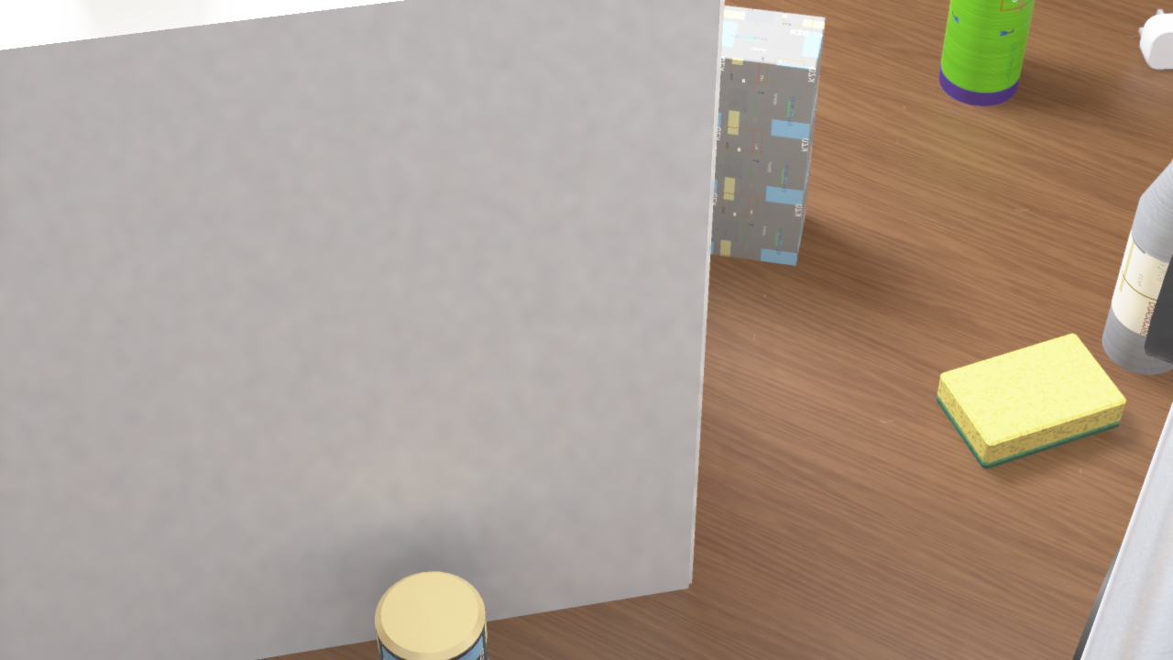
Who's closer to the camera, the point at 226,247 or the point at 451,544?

It's the point at 226,247.

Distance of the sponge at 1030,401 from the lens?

The depth is 1.40 m.

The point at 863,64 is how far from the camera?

It's 1.71 m away.

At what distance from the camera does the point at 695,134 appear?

Close to 1.03 m.

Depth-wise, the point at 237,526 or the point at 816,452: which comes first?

Closer: the point at 237,526

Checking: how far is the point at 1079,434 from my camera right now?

I'd say 1.41 m.

